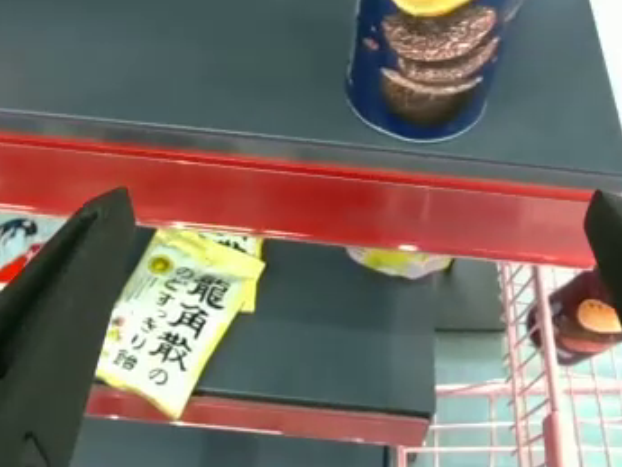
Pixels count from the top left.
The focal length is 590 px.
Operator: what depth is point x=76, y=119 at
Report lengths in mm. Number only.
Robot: 257
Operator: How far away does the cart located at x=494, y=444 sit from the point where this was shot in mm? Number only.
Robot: 1087
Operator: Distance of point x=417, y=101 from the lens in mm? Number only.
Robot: 237
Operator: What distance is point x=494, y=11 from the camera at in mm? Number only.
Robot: 201
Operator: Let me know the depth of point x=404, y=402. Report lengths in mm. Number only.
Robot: 616
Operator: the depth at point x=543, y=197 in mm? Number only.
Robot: 254
